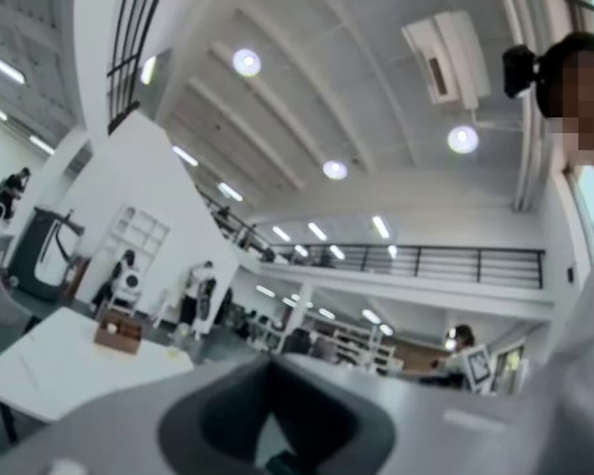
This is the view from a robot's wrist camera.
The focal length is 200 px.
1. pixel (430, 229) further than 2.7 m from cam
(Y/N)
Y.
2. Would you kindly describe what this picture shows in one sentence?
The picture shows a large white room seen from a low, tilted angle, with a dark gripper-like part in the foreground, a white table holding a brown box on the left, people in the background, and a railed balcony beneath a ceiling with bright lights.
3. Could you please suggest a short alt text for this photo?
A tilted, wide-angle view of a bright, high-ceilinged indoor space with several people and an upper level with railings.
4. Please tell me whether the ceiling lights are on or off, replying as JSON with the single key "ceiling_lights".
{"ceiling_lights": "on"}
